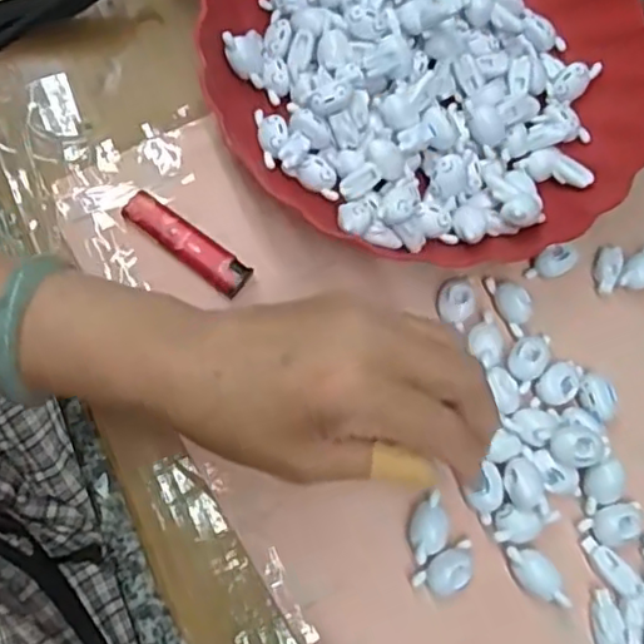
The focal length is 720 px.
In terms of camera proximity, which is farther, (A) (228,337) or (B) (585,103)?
(B) (585,103)

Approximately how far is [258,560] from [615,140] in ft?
0.967

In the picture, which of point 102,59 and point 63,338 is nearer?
point 63,338

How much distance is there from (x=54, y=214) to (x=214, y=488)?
0.168 meters

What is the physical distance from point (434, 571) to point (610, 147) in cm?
24.9

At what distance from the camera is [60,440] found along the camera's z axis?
412 millimetres

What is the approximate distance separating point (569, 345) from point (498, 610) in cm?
14.0

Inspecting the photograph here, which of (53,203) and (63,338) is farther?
(53,203)

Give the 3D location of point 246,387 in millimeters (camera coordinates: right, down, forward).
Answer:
(-29, 24, 273)

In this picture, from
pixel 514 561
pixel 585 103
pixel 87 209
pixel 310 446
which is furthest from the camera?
pixel 585 103

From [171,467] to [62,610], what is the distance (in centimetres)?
10.2

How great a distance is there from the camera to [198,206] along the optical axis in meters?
0.393

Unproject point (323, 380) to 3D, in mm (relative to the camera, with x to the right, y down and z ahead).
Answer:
(0, 20, 259)

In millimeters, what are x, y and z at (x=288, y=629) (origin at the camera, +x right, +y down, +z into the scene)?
(-16, 139, 337)

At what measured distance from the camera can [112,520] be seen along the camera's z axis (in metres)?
0.349

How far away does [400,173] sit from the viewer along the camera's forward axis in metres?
0.383

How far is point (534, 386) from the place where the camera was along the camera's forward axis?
377mm

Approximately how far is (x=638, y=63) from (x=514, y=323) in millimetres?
168

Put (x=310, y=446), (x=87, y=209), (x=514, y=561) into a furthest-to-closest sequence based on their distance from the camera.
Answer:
1. (x=87, y=209)
2. (x=514, y=561)
3. (x=310, y=446)

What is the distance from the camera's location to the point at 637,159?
1.270 feet

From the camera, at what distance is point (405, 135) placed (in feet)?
1.249

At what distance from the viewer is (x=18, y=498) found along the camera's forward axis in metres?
0.398

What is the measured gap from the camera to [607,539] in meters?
0.357
